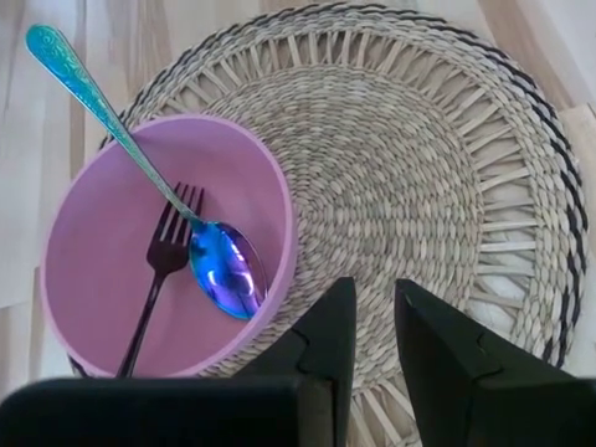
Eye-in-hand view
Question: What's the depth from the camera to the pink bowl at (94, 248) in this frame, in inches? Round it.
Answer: 10in.

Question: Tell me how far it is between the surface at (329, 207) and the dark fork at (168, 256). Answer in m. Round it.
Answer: 0.11m.

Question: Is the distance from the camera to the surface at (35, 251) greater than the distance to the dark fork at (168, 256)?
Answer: Yes.

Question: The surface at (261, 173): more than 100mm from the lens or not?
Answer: Yes.

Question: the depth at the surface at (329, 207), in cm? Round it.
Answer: 28cm.

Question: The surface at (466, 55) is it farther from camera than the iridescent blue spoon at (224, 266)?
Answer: Yes.

